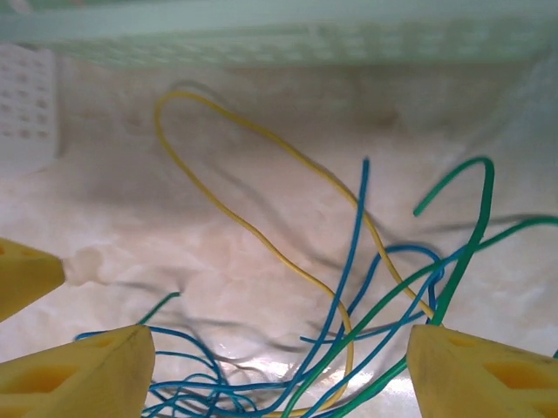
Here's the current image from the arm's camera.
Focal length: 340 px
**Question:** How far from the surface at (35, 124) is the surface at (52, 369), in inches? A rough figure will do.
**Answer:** 7 in

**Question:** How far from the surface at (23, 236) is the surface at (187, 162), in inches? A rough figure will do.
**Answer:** 6 in

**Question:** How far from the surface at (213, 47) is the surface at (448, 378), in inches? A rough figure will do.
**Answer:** 6 in

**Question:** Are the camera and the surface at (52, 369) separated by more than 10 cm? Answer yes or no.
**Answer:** No

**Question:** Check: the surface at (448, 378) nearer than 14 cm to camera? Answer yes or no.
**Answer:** Yes

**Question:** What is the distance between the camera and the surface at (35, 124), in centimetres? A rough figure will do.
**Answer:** 21 cm

